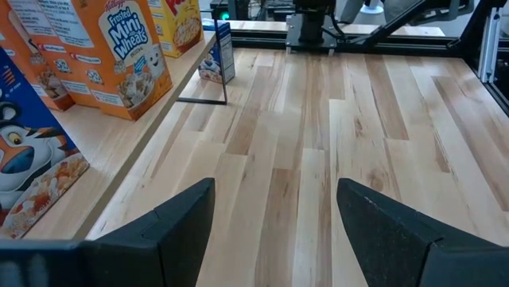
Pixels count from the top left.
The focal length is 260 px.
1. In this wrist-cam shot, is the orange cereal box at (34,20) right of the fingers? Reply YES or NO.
NO.
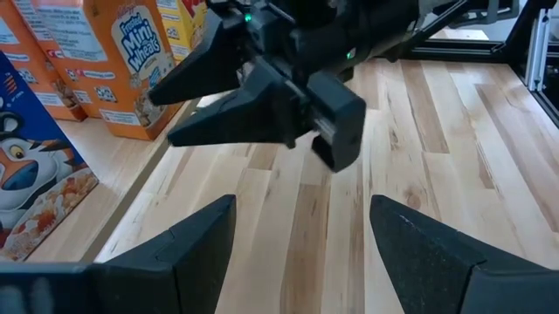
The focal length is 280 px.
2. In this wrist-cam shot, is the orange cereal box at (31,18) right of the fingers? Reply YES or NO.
NO.
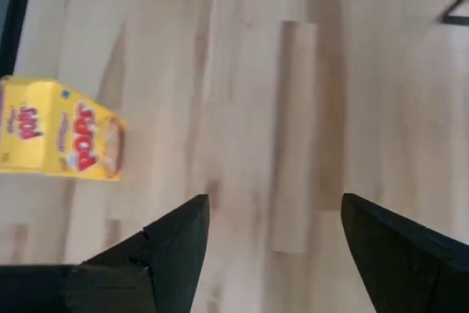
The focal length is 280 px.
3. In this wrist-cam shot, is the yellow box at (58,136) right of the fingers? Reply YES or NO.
NO.
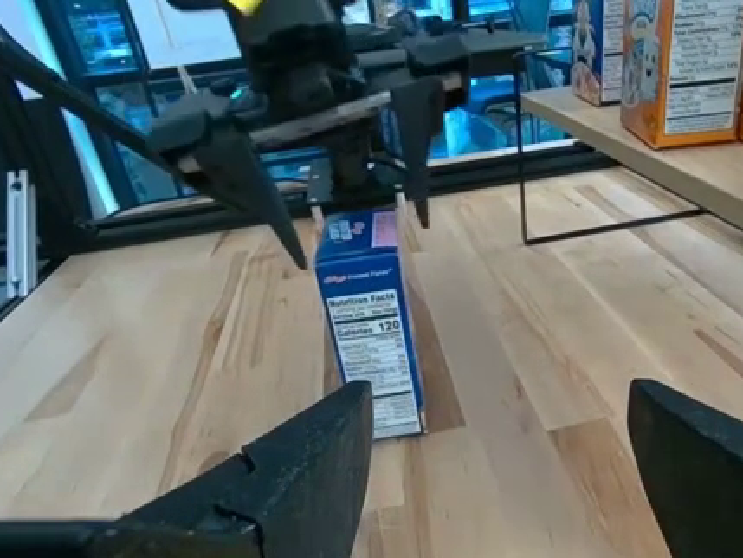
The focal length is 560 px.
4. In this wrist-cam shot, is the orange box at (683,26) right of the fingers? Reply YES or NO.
YES.
